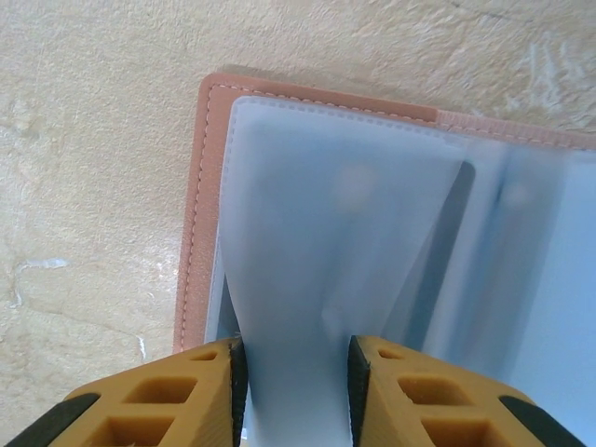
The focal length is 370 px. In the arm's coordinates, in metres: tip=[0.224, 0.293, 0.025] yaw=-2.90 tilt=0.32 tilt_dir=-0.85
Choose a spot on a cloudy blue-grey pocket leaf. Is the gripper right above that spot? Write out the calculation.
Cloudy blue-grey pocket leaf: at (298, 278)
Going straight down, the gripper lands at: (300, 348)
Error right in the picture ≈ -0.001 m
Error up in the picture ≈ 0.019 m
Picture right, in the arm's axes = (cos(yaw), sin(yaw)) = (cos(-2.90), sin(-2.90)) = (-0.971, -0.239)
Picture up, in the arm's axes = (-sin(yaw), cos(yaw)) = (0.239, -0.971)
Move = error right * picture right + error up * picture up = -0.001 * (-0.971, -0.239) + 0.019 * (0.239, -0.971) = (0.006, -0.018) m
Target = tip + move = (0.224, 0.293) + (0.006, -0.018) = (0.230, 0.275) m
Length of the move = sqrt(0.006^2 + (-0.018)^2) = 0.019 m
Lined up (within 0.02 m)? 0.019 < 0.02, so yes
